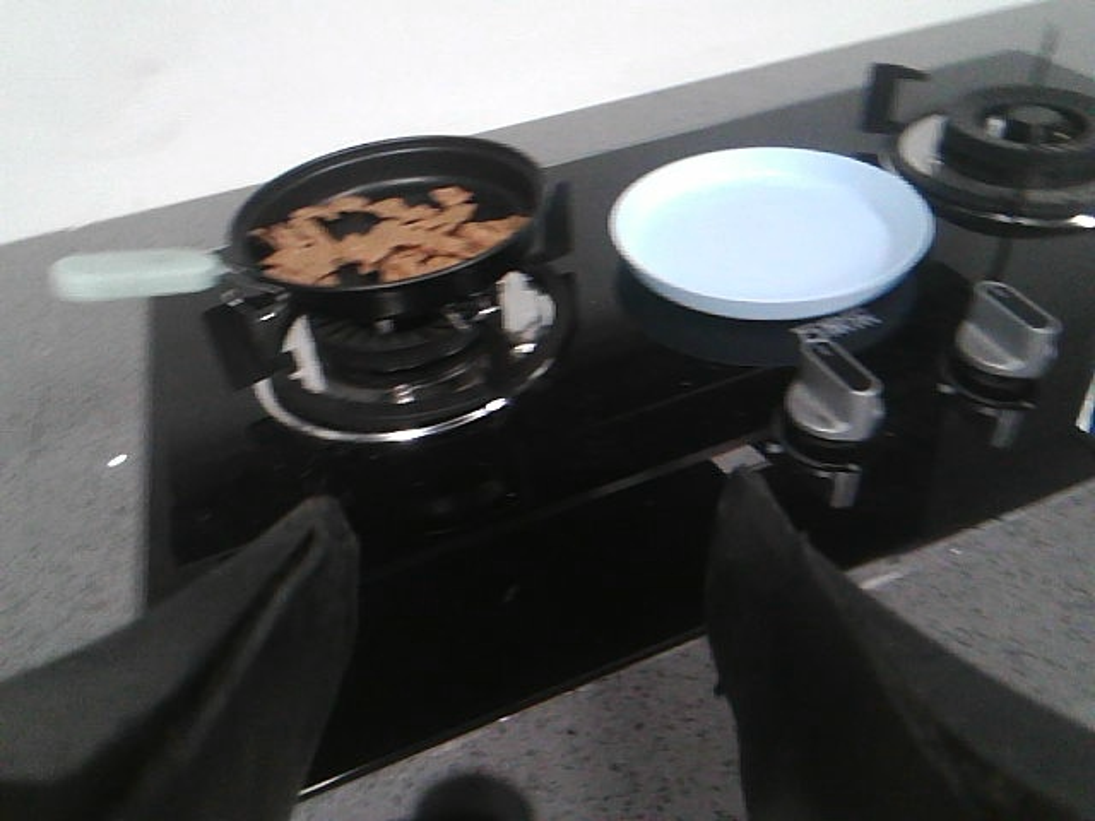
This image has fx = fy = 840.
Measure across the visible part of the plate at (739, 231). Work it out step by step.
Real size ~ 18.3 cm
Opposite edges: (609, 233), (933, 233)
Apparent size = 933 - 609 = 324 px
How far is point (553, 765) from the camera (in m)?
0.29
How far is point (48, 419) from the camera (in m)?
0.47
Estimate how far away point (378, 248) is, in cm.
43.2
